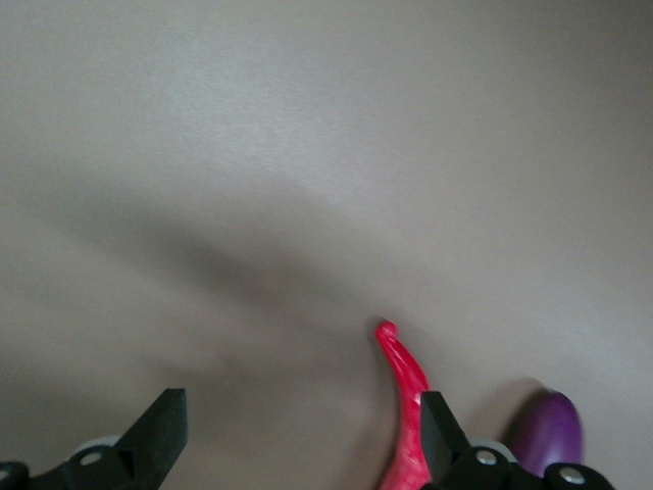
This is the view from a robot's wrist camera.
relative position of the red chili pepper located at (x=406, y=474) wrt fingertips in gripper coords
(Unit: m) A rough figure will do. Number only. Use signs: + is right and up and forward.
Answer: [+0.06, -0.07, +0.06]
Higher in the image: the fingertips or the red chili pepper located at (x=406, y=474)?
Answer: the fingertips
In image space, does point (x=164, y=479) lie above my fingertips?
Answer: no
